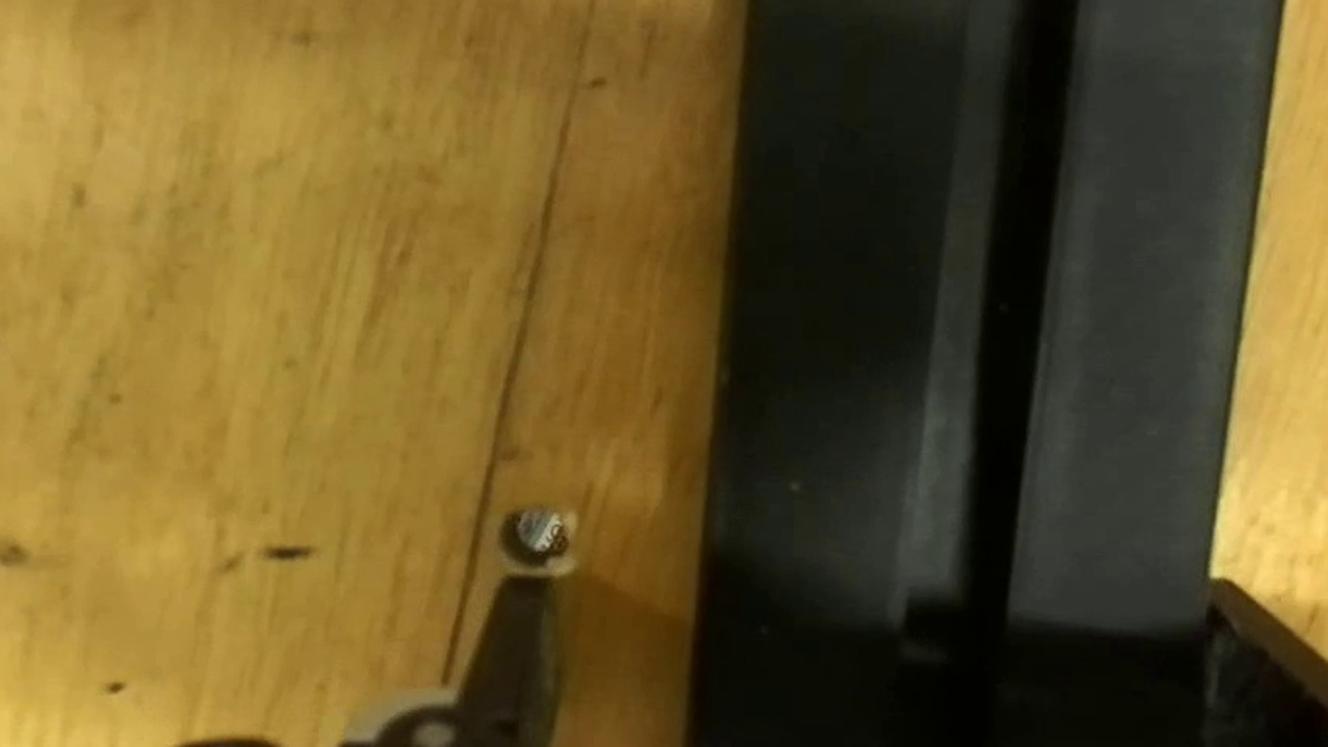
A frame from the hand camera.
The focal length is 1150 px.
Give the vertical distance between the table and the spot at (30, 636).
Its height is 0.0 cm.

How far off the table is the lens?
It's 15.6 cm up.

